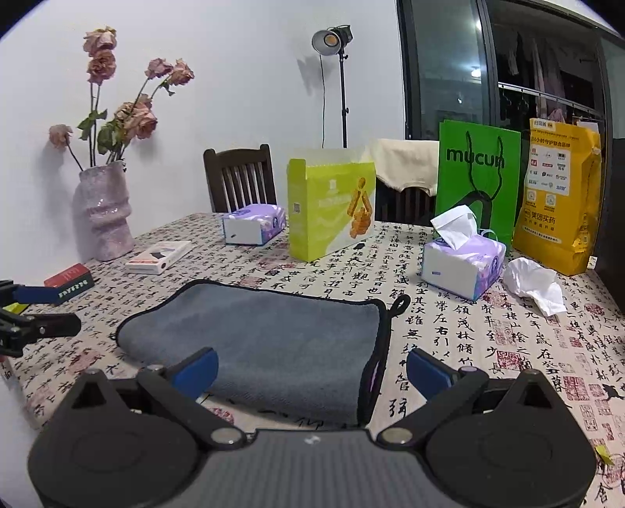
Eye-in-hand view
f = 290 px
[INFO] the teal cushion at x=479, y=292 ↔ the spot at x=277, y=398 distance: No teal cushion in view
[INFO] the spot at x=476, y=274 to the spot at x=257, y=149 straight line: 1228 millimeters
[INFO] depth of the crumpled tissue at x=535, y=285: 344 millimeters
